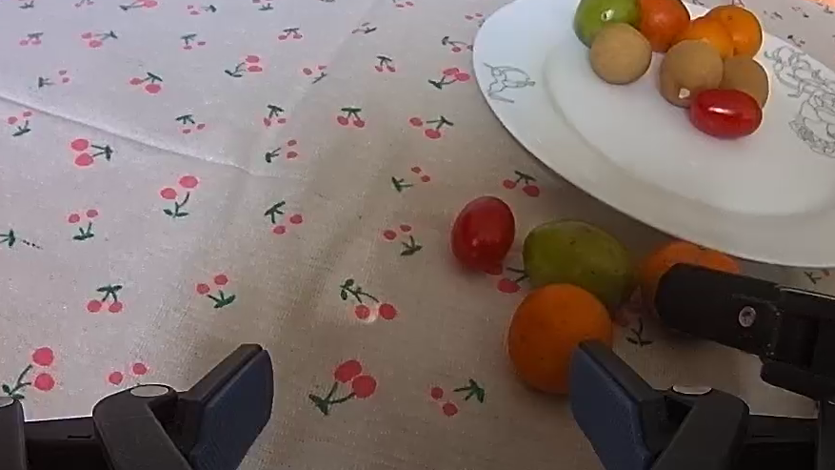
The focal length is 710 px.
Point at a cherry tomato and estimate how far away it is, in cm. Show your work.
Pixel: (484, 225)
Edge pixels: (482, 197), (482, 270)
Size in the image = 270 - 197 = 73 px
Actual size: about 2.3 cm
Distance from the camera = focal length * actual size / size in the image = 710 * 2.3 / 73 = 22.4 cm
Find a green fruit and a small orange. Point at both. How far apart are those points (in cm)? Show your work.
Green fruit: at (564, 251), depth: about 20.6 cm
Small orange: at (558, 316), depth: about 18.5 cm
Offset across the image: about 1.6 cm
Depth offset = 20.6 - 18.5 = 2.1 cm
Straight-line distance = sqrt(offset across the image^2 + depth offset^2) = sqrt(1.6^2 + 2.1^2) = 2.6 cm
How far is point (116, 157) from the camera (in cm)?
23.8
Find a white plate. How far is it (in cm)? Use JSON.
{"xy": [817, 186], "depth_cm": 26.8}
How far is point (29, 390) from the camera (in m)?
0.168
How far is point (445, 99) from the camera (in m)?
0.291
